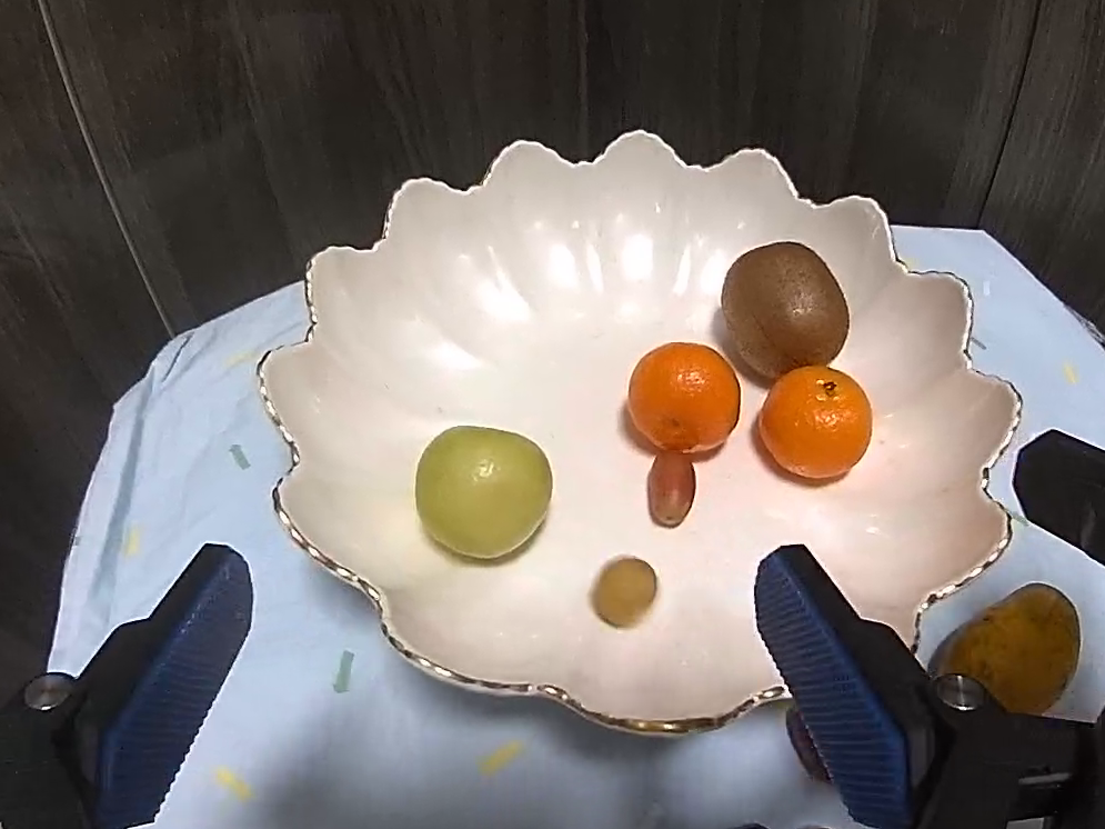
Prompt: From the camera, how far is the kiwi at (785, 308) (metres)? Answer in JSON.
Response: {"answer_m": 0.269}

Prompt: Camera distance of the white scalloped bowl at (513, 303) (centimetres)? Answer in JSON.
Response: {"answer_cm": 33.1}

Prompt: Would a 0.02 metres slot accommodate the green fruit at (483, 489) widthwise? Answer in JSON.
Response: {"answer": false}

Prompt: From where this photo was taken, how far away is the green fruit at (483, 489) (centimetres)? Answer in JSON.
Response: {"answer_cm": 22.1}

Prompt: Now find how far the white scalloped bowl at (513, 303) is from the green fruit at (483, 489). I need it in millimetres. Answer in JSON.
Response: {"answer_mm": 131}

